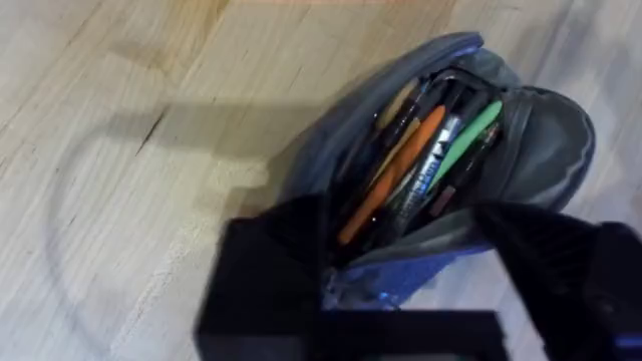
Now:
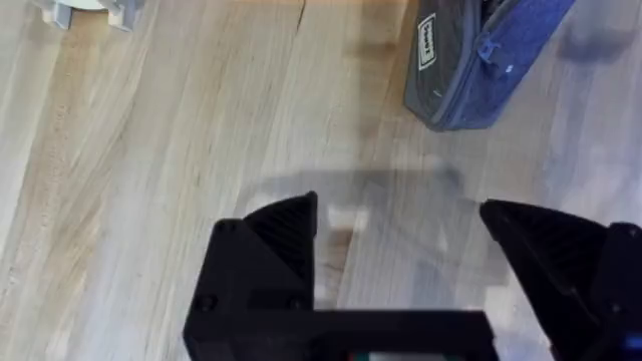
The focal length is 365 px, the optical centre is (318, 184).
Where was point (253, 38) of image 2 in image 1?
[66, 138]
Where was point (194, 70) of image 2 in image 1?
out of view
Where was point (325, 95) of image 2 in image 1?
[152, 255]
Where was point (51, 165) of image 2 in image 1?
out of view
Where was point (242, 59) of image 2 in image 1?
[38, 165]
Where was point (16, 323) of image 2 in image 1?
out of view
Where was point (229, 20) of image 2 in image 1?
[33, 97]
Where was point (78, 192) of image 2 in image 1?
out of view
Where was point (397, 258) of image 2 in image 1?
out of view
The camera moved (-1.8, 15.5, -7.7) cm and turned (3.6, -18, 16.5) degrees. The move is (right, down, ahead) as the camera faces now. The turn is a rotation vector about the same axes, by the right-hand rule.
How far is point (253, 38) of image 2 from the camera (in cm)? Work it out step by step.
Match in image 1: (66, 138)
Lens distortion: small
Corrected for the turn = (66, 138) rotated by (-3.6, 18, -16.5) degrees = (209, 214)
Parallax in y = 214 - 38 = 176 px
Pixels from centre = 214 - 184 = 30 px
Depth = (focal length · move down - pixels from centre · move ahead) / parallax = (365 · 15.5 - 30 · (-7.7)) / 176 = (5657.5 - (-231)) / 176 = 5888.5 / 176 = 33.5 cm
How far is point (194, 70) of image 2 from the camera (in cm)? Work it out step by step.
Match in image 1: out of view, so can't triangulate
Depth by eye ≈ 33.9 cm
